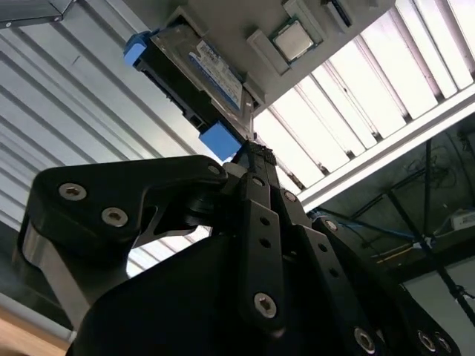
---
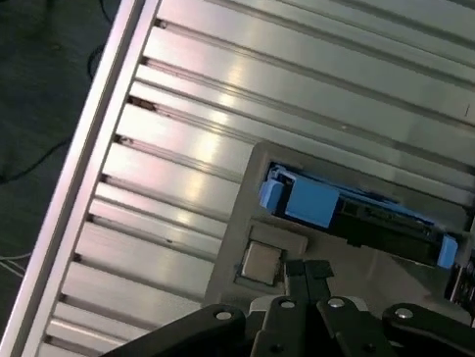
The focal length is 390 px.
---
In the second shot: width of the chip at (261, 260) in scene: 3.2 cm.
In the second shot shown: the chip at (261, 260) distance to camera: 35.7 cm.
